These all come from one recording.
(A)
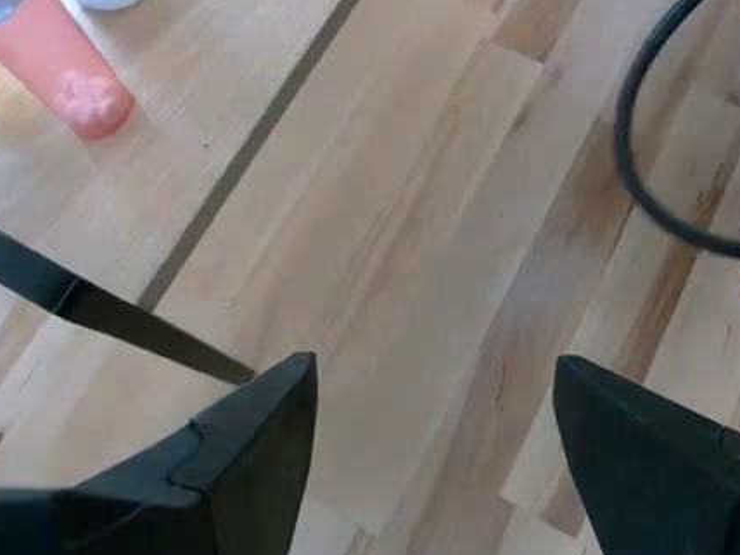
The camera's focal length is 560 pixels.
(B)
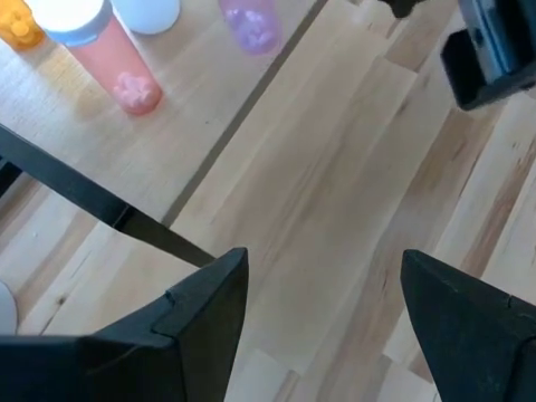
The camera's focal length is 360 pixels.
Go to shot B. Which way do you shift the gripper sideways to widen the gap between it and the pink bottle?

Right

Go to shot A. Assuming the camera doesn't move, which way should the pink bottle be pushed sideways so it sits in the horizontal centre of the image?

Right

